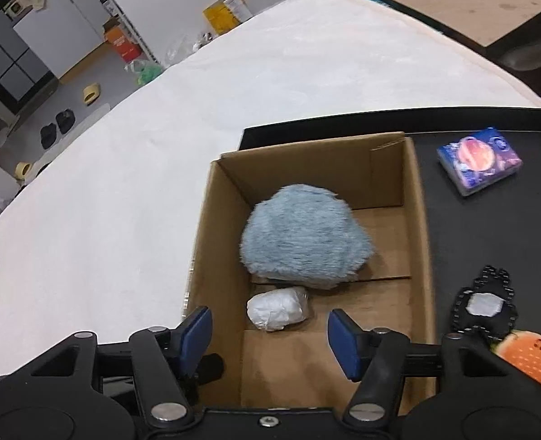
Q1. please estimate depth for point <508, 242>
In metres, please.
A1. Estimated at 0.237 m.

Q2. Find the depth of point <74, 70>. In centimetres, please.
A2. Roughly 207.1 cm from the viewpoint.

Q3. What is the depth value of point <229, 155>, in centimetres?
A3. Estimated at 24.9 cm.

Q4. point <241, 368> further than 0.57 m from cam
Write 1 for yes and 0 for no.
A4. 0

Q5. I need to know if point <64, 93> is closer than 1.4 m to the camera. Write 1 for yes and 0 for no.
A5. 0

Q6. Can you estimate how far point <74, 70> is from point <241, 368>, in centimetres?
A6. 265.5 cm or so.

